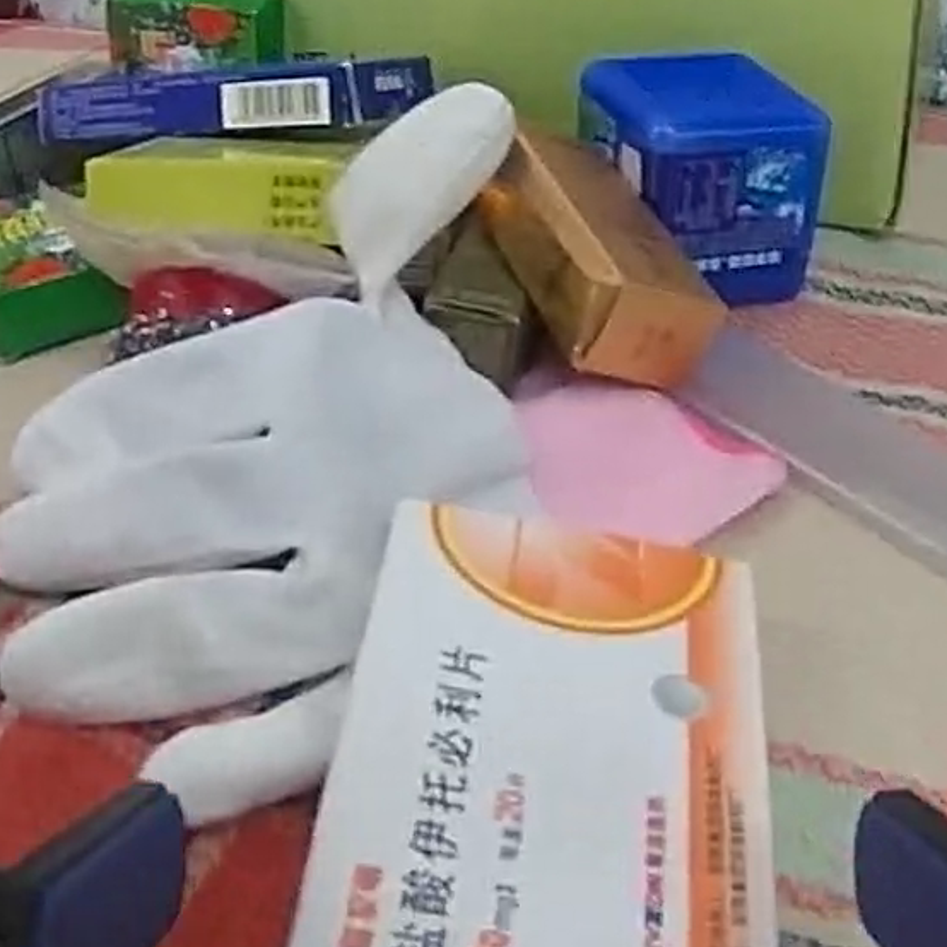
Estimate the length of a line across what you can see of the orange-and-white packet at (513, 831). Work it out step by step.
True size ≈ 6.5 cm
Opposite edges: (318, 819), (769, 847)
Size in pixels = √((769 - 318)² + (847 - 819)²) = 452 px
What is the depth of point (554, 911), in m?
0.165
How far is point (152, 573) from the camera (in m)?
0.236
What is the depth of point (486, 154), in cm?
26.1
